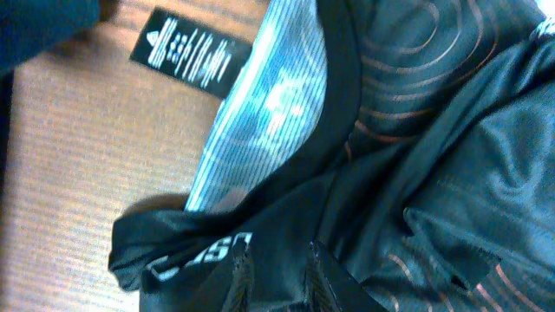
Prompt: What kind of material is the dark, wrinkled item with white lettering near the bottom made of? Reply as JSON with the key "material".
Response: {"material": "fabric"}

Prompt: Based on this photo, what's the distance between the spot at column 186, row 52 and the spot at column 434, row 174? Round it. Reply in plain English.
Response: The distance separating the spot at column 186, row 52 and the spot at column 434, row 174 is roughly 13 centimeters.

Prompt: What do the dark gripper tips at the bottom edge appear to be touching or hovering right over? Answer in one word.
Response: cloth

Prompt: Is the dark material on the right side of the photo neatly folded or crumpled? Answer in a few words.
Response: crumpled and loosely heaped

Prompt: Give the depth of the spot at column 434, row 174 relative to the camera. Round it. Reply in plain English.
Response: From where the picture was taken, the spot at column 434, row 174 is about 13 centimeters away.

